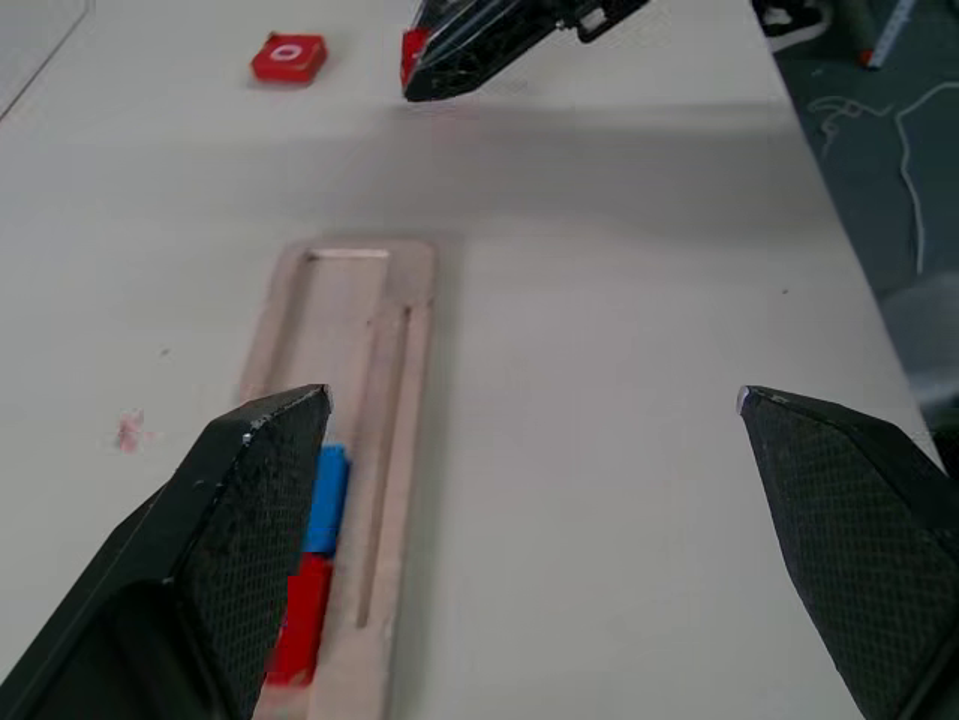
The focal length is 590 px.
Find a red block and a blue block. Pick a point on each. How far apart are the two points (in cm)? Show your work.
Red block: pixel (291, 59), depth ≈ 29.2 cm
Blue block: pixel (331, 464), depth ≈ 17.0 cm
Offset across the image ≈ 18.8 cm
Depth offset = 29.2 − 17.0 = 12.2 cm
Straight-line distance = √(offset across the image² + depth offset²) = √(18.8² + 12.2²) = 22.4 cm
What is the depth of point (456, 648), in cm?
15.2
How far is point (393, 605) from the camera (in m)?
0.158
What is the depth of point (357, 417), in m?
0.184
